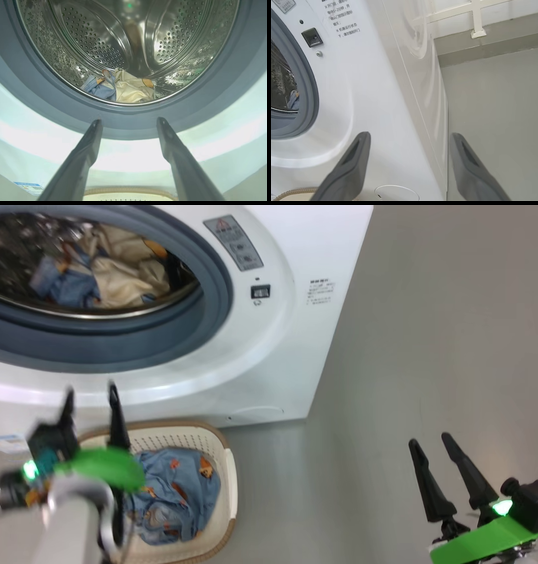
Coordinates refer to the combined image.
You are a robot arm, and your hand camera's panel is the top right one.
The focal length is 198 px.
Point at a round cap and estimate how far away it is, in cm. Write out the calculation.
Location: (396, 195)
Opposite edges: (374, 192), (419, 198)
Size in the image = √((419 - 374)² + (198 - 192)²) = 45 px
Actual size ≈ 10.4 cm
Depth = focal length · actual size / size in the image = 198 · 10.4 / 45 = 45.8 cm
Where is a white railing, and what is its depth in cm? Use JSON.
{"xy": [477, 3], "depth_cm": 88.1}
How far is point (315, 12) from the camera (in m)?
0.214
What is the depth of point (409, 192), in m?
0.431
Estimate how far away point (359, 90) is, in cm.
27.3
